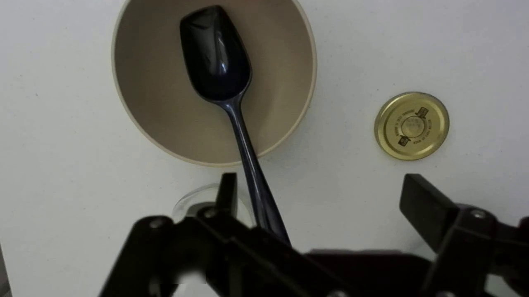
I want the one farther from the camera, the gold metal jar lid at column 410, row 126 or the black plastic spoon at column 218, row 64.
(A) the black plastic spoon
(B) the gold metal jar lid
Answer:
B
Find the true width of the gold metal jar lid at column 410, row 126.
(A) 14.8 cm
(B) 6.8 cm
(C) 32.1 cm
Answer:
B
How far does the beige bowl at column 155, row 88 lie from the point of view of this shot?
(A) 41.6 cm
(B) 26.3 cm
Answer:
B
